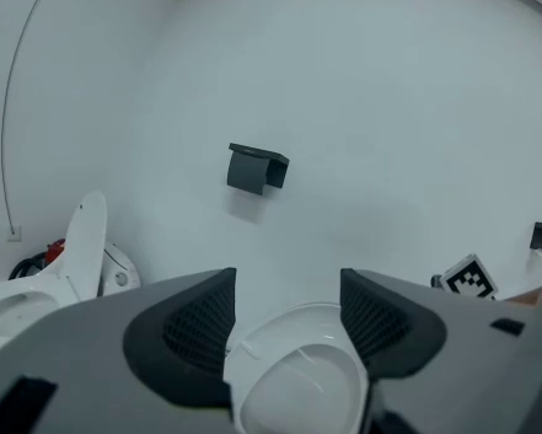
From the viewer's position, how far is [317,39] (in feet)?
1.627

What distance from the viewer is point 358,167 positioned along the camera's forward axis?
0.513 meters

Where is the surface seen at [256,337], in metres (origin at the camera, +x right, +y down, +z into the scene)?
(-0.034, 0.252, 0.367)

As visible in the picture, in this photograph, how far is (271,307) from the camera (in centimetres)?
66.2

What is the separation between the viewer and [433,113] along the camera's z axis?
403mm

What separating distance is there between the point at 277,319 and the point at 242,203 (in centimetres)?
40.6

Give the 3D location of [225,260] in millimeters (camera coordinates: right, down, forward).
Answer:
(-171, 164, 705)

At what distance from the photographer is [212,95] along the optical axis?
0.670 metres

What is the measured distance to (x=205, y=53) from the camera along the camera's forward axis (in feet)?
2.203

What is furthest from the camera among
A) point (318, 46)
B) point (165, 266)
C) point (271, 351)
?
point (165, 266)

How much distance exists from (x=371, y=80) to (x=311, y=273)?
0.683 meters

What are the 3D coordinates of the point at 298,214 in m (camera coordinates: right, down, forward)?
(0.087, -0.007, 0.594)

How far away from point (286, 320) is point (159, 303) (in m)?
0.345

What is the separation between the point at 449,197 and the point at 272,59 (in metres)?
0.810

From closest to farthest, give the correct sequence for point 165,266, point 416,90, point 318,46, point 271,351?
point 271,351, point 416,90, point 318,46, point 165,266

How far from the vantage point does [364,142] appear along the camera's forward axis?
1.629ft

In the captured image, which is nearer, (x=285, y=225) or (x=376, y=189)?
(x=376, y=189)

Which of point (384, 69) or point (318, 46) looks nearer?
point (384, 69)

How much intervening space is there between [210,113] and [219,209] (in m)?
0.398

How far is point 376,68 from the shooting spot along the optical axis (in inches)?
17.45

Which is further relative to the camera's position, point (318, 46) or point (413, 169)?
point (318, 46)

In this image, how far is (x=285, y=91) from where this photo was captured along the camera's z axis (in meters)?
0.563

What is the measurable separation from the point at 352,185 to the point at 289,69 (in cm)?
48.9
